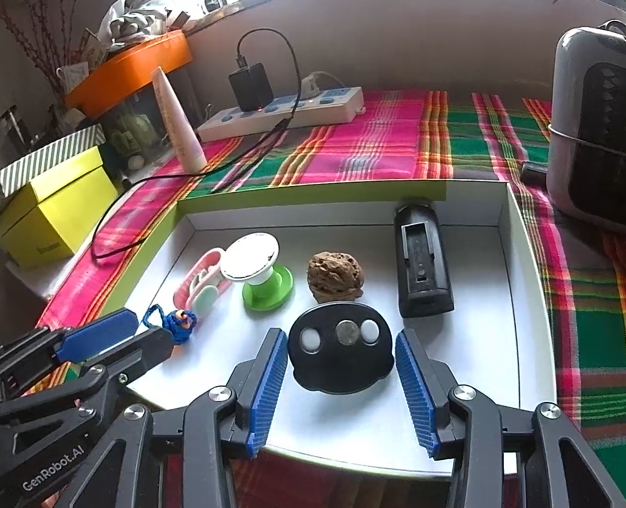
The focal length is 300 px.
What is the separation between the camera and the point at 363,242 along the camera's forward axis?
184mm

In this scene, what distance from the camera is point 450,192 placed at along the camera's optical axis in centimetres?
15.8

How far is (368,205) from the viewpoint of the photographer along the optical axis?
18.3 centimetres

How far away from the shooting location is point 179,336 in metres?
0.160

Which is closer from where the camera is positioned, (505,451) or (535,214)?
(505,451)

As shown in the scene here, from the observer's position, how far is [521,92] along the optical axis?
322 millimetres

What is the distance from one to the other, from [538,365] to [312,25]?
53.2 cm

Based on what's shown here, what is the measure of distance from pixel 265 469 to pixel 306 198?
0.157 metres

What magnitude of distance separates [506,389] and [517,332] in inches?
1.13

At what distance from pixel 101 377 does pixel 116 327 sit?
0.058m

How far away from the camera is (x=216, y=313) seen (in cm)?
17.9

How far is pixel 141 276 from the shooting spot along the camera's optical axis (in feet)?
0.637

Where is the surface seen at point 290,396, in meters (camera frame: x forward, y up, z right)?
(0.130, -0.067, -0.012)

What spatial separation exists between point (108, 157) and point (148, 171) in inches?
4.21

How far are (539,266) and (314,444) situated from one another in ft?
0.505

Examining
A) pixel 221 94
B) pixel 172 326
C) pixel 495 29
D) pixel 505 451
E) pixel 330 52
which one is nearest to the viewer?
pixel 505 451

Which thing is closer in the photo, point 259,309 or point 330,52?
point 259,309

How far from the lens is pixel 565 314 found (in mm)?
112

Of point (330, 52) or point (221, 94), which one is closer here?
point (330, 52)

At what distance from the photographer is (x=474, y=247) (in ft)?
0.514

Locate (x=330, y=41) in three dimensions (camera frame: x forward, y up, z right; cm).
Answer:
(40.3, 35.1, 2.1)

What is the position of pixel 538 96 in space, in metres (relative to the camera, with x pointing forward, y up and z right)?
(0.321, 0.256, 0.348)

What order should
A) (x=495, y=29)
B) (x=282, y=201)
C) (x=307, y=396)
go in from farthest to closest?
(x=495, y=29)
(x=282, y=201)
(x=307, y=396)
